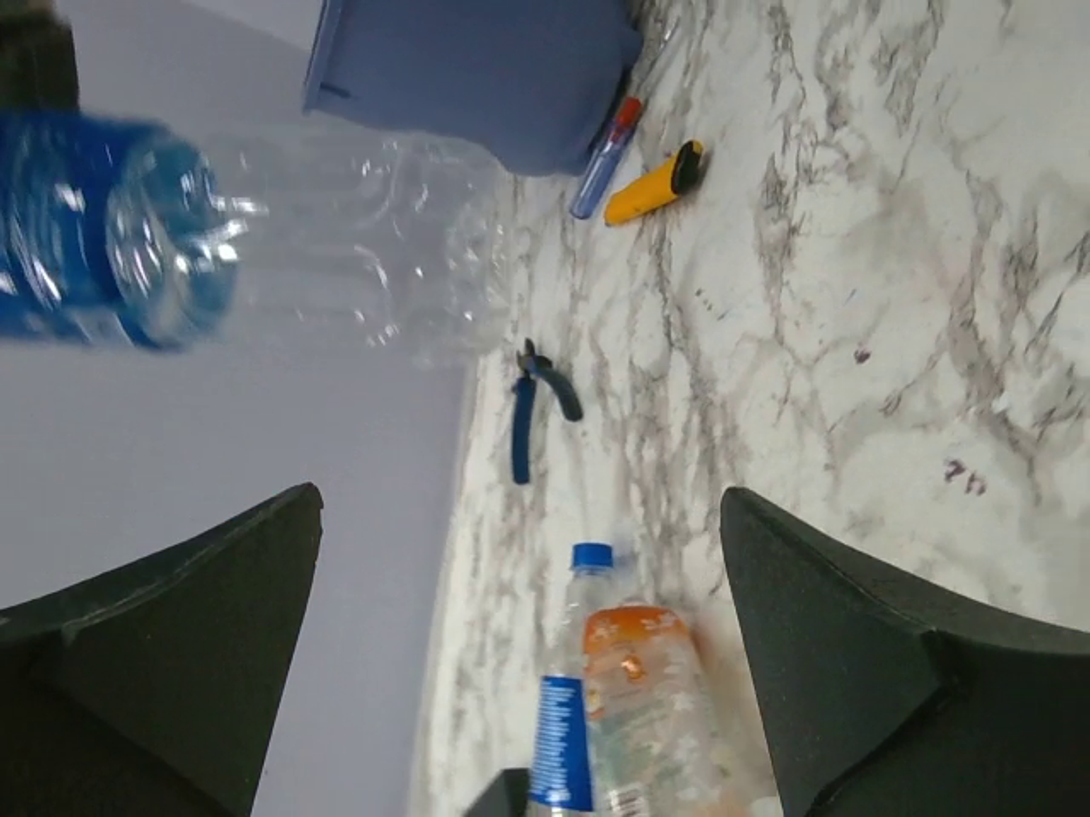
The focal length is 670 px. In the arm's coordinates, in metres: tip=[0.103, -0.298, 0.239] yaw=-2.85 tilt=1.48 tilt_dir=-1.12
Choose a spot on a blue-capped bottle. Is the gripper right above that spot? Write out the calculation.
Blue-capped bottle: pixel (562, 787)
Spot straight below the gripper: (1051, 612)
Error right in the image ≈ -0.280 m
Error up in the image ≈ -0.056 m
Image right, in the arm's axes = (cos(yaw), sin(yaw)) = (cos(-2.85), sin(-2.85)) = (-0.958, -0.287)
Image up, in the arm's axes = (-sin(yaw), cos(yaw)) = (0.287, -0.958)
Move = error right * image right + error up * image up = -0.280 * (-0.958, -0.287) + (-0.056) * (0.287, -0.958) = (0.252, 0.134) m
New position = tip + move = (0.103, -0.298) + (0.252, 0.134) = (0.355, -0.164) m
Length of the move = sqrt(0.252^2 + 0.134^2) = 0.285 m
Lined up (within 0.02 m)? 0.285 >= 0.02, so no
